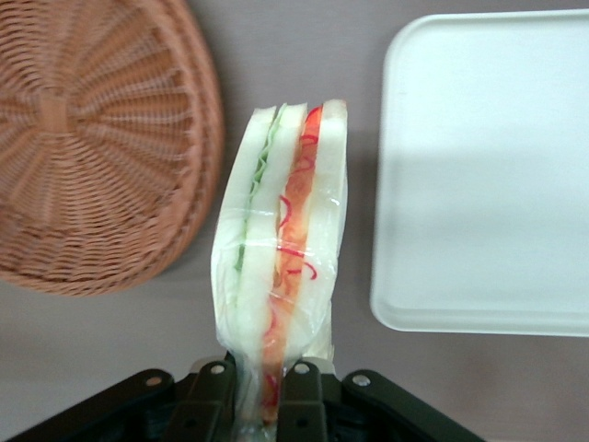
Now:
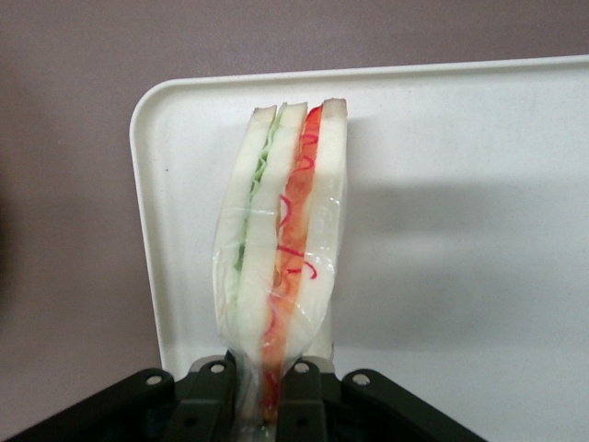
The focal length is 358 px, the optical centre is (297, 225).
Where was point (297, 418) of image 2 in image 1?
on the gripper
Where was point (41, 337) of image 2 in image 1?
hidden
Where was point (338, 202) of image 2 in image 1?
moved
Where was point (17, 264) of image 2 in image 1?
hidden
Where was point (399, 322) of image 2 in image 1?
[570, 221]
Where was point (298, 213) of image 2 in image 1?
moved
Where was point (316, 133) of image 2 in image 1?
moved
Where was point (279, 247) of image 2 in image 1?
moved
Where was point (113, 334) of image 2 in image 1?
hidden
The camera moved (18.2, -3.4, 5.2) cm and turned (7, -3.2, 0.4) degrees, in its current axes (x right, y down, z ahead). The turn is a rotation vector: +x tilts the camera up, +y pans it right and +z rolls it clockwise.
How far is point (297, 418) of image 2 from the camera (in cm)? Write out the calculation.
Same point in image 1: it moves with the camera, so can't triangulate
Depth ≈ 8.7 cm
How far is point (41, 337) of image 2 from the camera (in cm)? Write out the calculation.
Same point in image 1: hidden, so can't triangulate
Depth ≈ 27.8 cm
